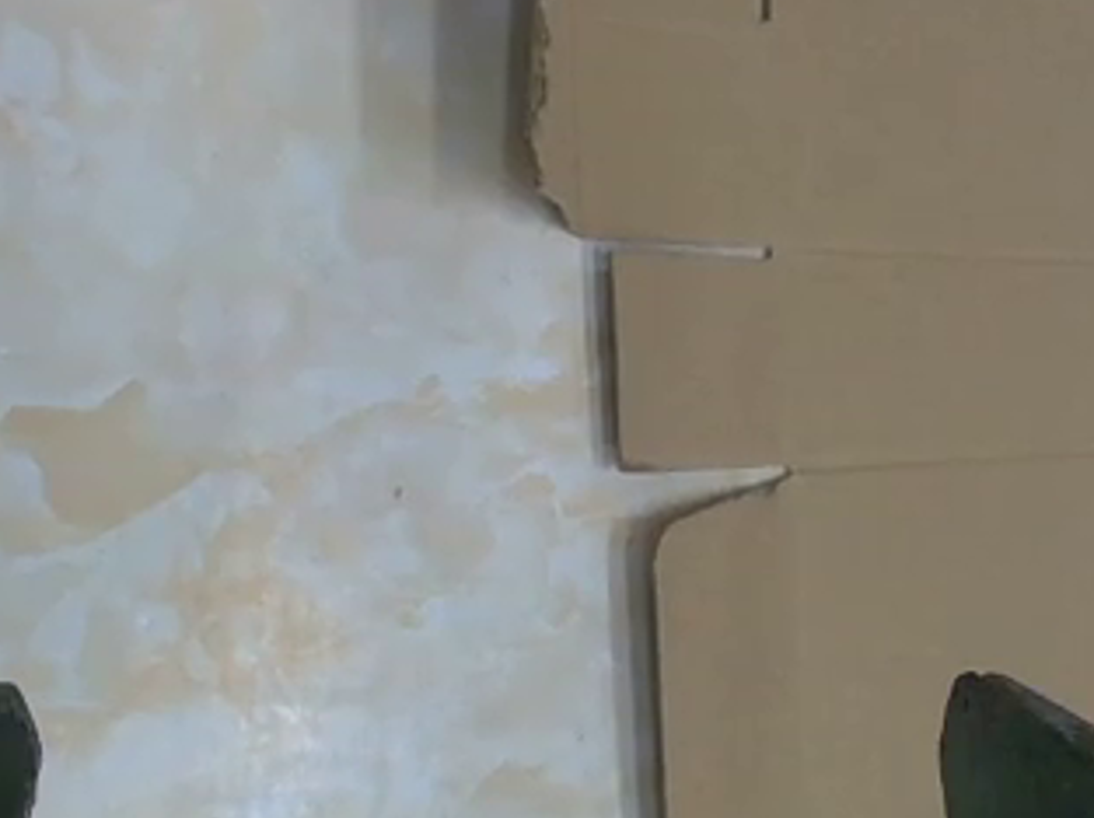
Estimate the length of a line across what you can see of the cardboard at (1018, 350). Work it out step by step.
Physical size ≈ 5.7 cm
Opposite edges: (1018, 263), (1018, 452)
Size in the image = 452 - 263 = 189 px
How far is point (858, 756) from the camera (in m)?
0.420
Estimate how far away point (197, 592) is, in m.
0.321
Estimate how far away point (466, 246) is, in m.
0.357
